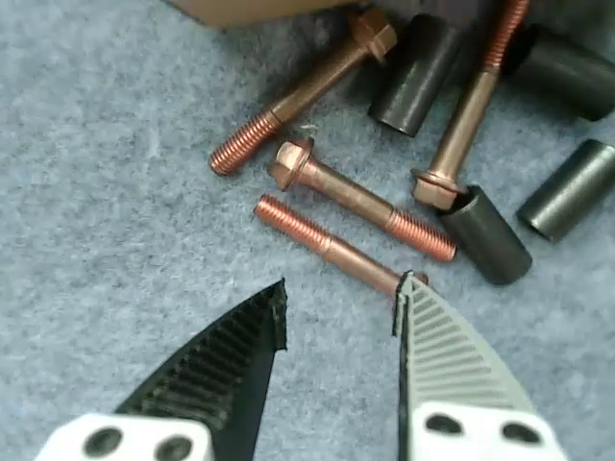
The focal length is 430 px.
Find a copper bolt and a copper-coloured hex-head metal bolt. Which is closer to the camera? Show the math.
Copper bolt: at (304, 230), depth ≈ 15.8 cm
Copper-coloured hex-head metal bolt: at (372, 37), depth ≈ 13.2 cm
Compare the depths: 13.2 < 15.8
Answer: copper-coloured hex-head metal bolt
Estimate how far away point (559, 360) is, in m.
0.18
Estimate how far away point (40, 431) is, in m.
0.20
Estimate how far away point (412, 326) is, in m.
0.10
